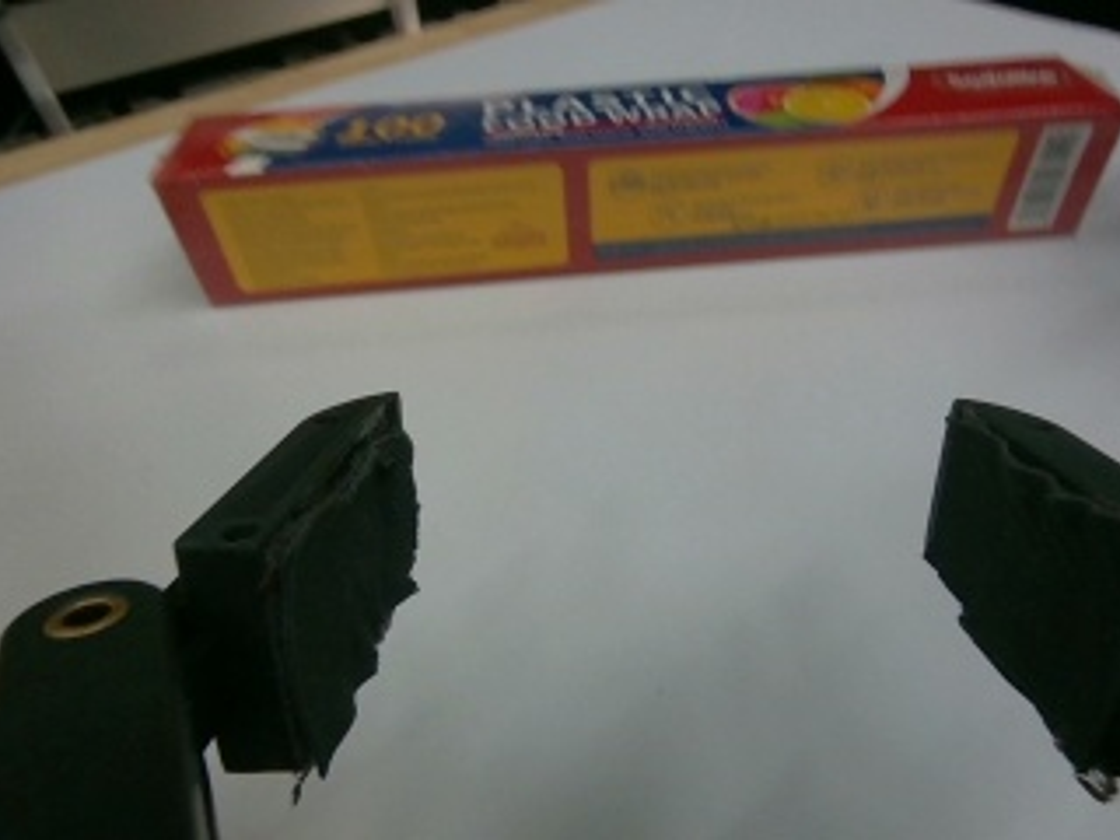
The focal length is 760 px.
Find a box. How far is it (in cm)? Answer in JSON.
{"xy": [624, 176], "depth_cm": 26.7}
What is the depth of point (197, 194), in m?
0.256
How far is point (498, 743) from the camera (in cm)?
17.0
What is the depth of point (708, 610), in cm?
19.2
